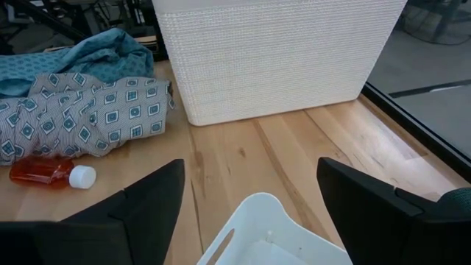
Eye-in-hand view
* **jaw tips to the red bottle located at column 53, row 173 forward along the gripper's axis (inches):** 7.3
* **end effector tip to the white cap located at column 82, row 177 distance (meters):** 0.299
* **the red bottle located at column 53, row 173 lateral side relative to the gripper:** left
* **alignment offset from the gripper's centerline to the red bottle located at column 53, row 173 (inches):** left by 10.1, then down by 4.3
